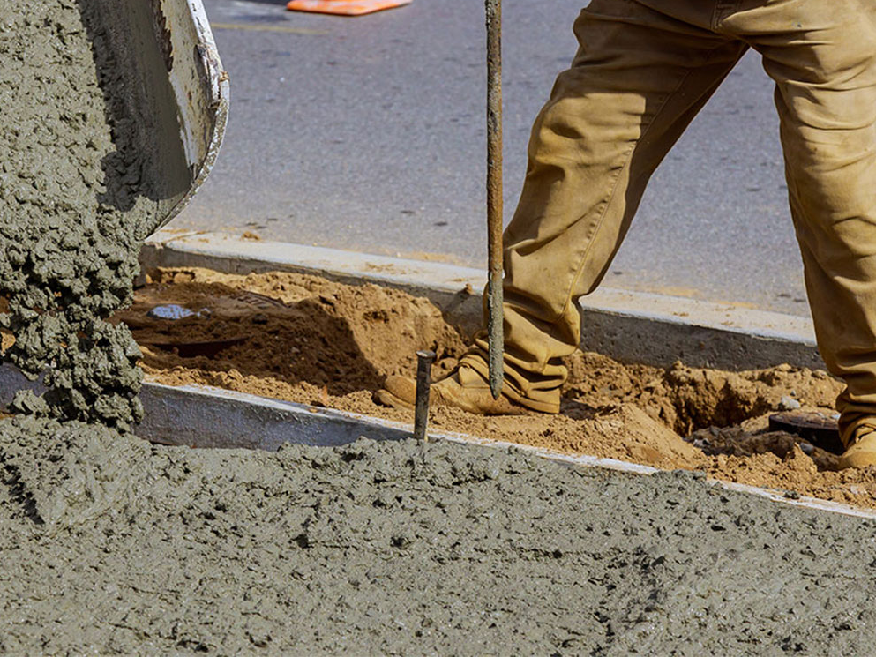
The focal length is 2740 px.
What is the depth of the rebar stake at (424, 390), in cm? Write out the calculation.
Opposite edges: (426, 350), (422, 442)
True size ~ 22.0 cm
Size in the image = sqrt((426 - 422)**2 + (442 - 350)**2) = 92 px
Depth = focal length * true size / size in the image = 2740 * 22.0 / 92 = 655.2 cm
